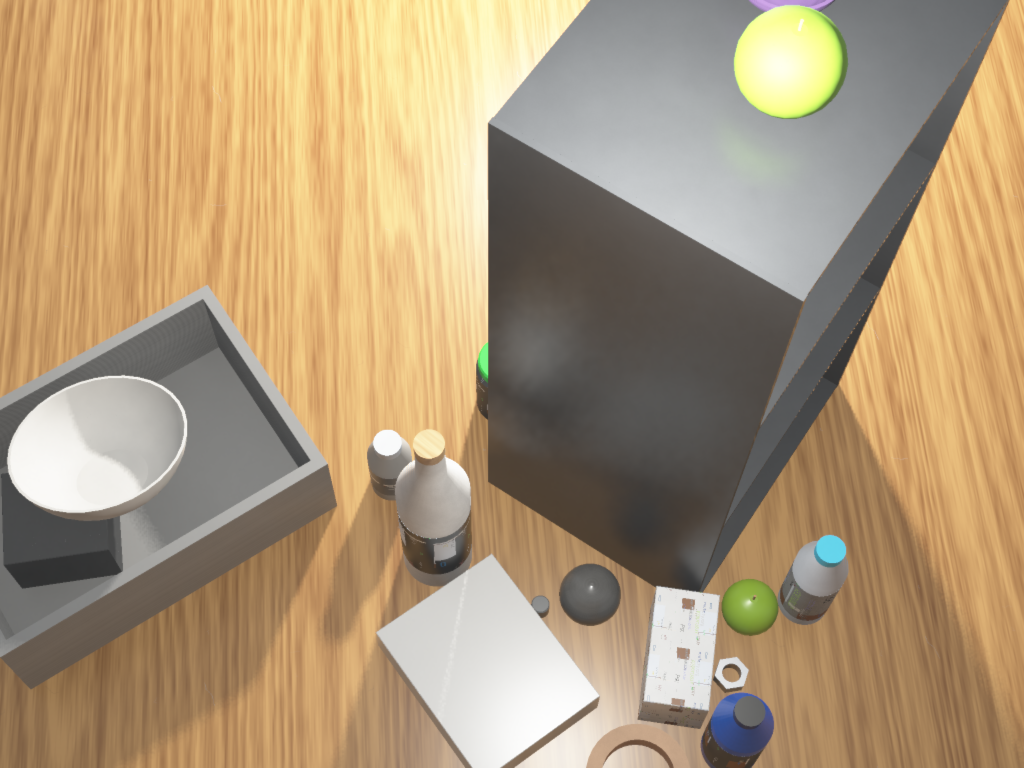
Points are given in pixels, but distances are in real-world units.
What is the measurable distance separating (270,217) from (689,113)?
88.1 centimetres

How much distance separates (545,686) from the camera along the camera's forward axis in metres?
1.68

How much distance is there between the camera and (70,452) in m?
1.74

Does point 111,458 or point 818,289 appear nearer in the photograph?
point 818,289

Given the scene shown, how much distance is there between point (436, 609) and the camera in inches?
67.44

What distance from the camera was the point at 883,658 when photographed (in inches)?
68.68

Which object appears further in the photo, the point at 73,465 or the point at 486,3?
the point at 486,3

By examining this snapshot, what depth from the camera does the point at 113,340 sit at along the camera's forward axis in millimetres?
1767

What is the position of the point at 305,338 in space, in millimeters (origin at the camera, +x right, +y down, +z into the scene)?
(-244, -54, 1906)

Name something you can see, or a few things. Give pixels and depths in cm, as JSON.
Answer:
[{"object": "bowl", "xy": [98, 448], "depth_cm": 175.1}, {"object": "ball", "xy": [590, 594], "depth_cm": 170.4}]

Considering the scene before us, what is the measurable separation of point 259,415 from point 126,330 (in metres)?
0.18

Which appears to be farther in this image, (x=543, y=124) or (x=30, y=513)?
(x=30, y=513)

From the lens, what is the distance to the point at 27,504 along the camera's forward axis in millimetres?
1724

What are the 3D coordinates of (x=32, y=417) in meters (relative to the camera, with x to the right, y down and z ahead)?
(-0.510, 0.036, 1.718)

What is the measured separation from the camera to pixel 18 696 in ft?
5.62

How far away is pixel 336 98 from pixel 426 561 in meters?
0.67

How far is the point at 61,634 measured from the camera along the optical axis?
1652mm

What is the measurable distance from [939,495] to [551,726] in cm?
52.6
